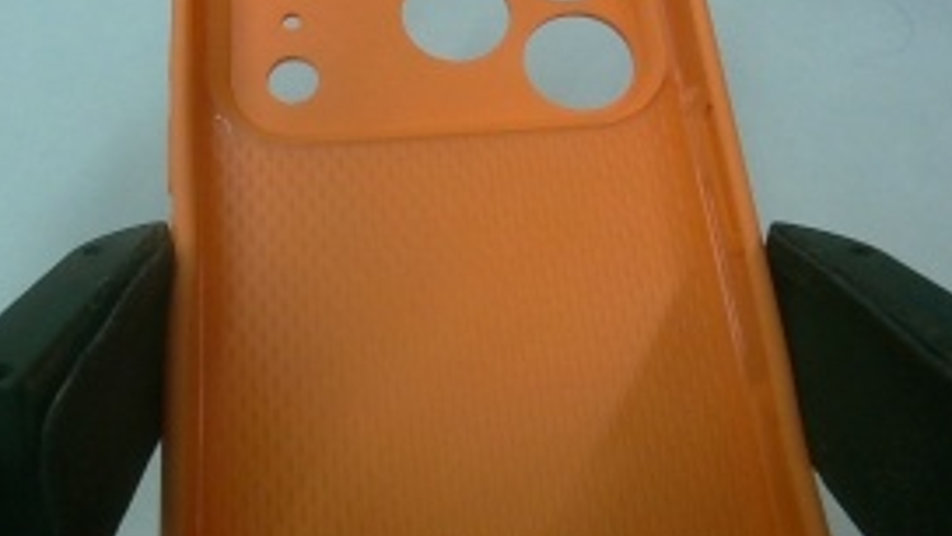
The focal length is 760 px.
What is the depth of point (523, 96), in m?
0.099
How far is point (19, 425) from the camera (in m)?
0.061
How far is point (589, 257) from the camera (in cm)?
9.1
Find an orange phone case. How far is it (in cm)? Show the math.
Location: (488, 457)
Opposite edges: (176, 232), (757, 232)
Size in the image = 757 - 176 = 581 px
Actual size ≈ 6.7 cm
Distance = focal length × actual size / size in the image = 760 × 6.7 / 581 = 8.8 cm
